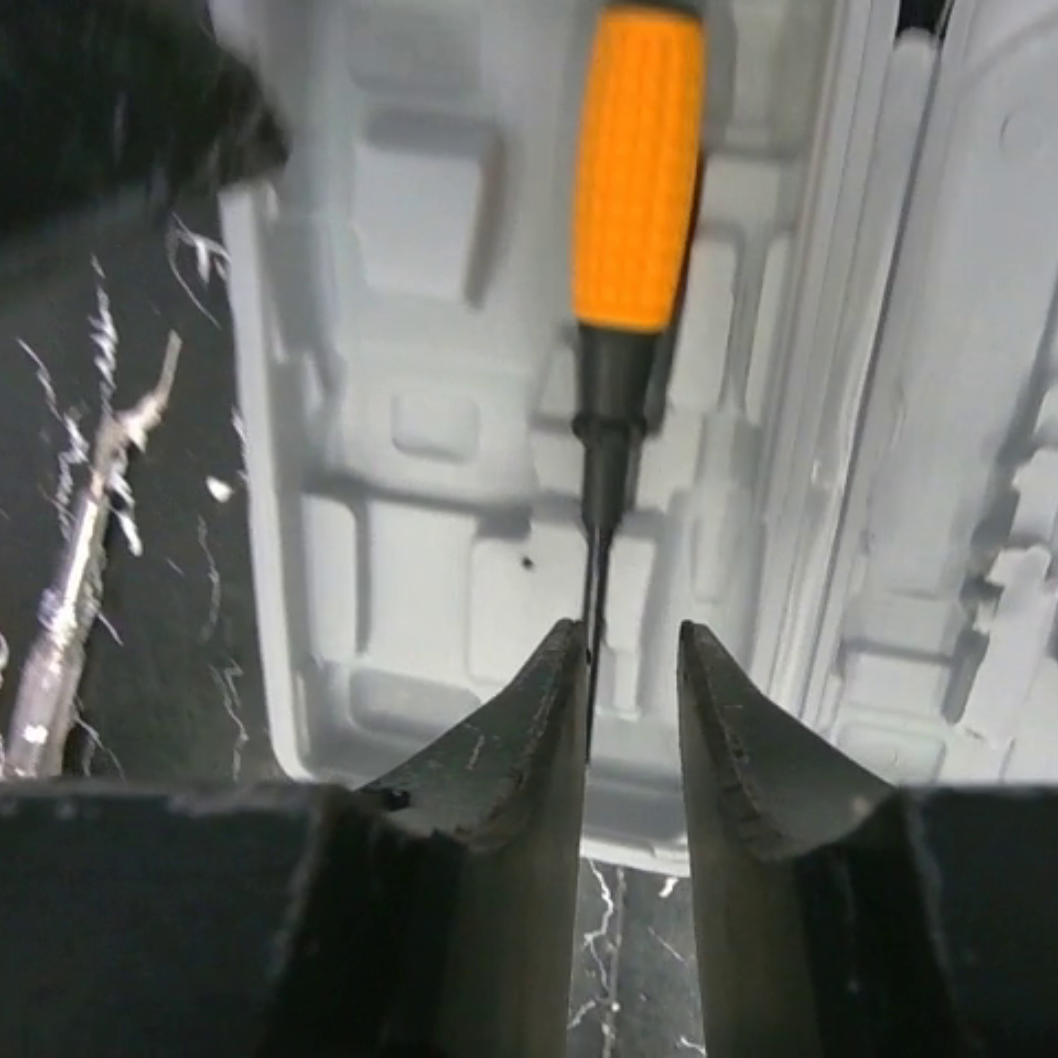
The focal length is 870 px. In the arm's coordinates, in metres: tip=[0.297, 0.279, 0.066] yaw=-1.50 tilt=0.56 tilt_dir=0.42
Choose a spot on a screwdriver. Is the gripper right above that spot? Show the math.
Screwdriver: pixel (640, 133)
Where the gripper would land: (680, 560)
Error right in the picture ≈ -0.005 m
Error up in the picture ≈ 0.085 m
Picture right, in the arm's axes = (cos(yaw), sin(yaw)) = (cos(-1.50), sin(-1.50)) = (0.071, -0.997)
Picture up, in the arm's axes = (-sin(yaw), cos(yaw)) = (0.997, 0.071)
Move = error right × picture right + error up × picture up = -0.005 × (0.071, -0.997) + 0.085 × (0.997, 0.071) = (0.084, 0.011) m
Target = tip + move = (0.297, 0.279) + (0.084, 0.011) = (0.381, 0.290) m
Length of the move = √(0.084² + 0.011²) = 0.085 m
Lined up (within 0.02 m)? 0.085 ≥ 0.02, so no
